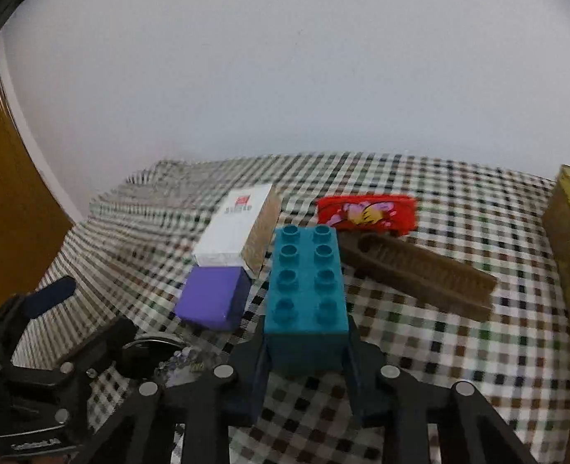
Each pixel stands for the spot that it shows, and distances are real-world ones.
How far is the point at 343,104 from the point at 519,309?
0.257 metres

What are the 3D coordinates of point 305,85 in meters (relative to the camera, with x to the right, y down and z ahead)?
(0.020, -0.169, 0.258)

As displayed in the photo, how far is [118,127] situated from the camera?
43.9cm

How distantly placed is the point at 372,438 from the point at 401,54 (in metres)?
0.301

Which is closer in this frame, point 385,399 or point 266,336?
point 385,399

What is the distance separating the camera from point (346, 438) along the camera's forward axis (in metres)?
0.087

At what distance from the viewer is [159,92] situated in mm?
341

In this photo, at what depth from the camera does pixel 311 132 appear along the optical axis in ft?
0.975

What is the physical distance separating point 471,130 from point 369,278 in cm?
20.7

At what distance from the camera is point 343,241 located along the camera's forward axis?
0.519 ft

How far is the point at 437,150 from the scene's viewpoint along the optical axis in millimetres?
237

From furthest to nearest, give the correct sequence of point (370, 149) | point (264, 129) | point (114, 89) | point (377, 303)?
point (114, 89), point (264, 129), point (370, 149), point (377, 303)

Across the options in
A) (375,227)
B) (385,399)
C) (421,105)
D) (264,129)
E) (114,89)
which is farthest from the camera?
(114,89)

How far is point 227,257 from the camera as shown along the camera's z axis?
0.540 ft

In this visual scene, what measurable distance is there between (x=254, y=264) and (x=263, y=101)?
0.224 metres

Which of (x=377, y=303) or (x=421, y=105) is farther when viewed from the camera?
(x=421, y=105)

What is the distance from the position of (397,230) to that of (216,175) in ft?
0.835

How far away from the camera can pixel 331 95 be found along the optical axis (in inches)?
10.02

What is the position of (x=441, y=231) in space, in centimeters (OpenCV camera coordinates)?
(11.4, -0.3, 16.2)

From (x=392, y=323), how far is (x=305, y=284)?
0.058 metres

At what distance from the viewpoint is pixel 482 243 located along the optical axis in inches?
5.61

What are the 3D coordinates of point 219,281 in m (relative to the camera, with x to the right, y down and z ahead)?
(-0.042, 0.031, 0.158)

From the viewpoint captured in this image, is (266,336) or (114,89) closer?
(266,336)
